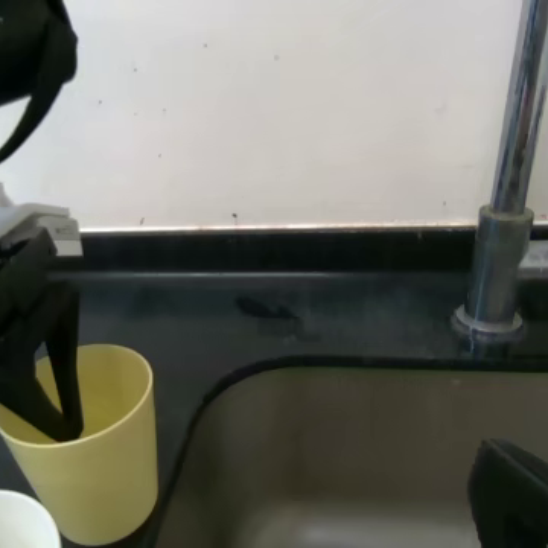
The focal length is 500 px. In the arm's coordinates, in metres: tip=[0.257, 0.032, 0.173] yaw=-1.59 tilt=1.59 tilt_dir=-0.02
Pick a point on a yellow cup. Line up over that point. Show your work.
Yellow cup: at (98, 442)
Spot straight below the gripper: below the picture
Error right in the picture ≈ -0.068 m
Error up in the picture ≈ 0.089 m
Picture right, in the arm's axes = (cos(yaw), sin(yaw)) = (cos(-1.59), sin(-1.59)) = (-0.019, -1.000)
Picture up, in the arm's axes = (-sin(yaw), cos(yaw)) = (1.000, -0.019)
Move = error right * picture right + error up * picture up = -0.068 * (-0.019, -1.000) + 0.089 * (1.000, -0.019) = (0.090, 0.066) m
Target = tip + move = (0.257, 0.032) + (0.090, 0.066) = (0.347, 0.098) m
Distance to move = sqrt(0.090^2 + 0.066^2) = 0.112 m
Lined up before the move (within 0.02 m)? 0.112 >= 0.02, so no
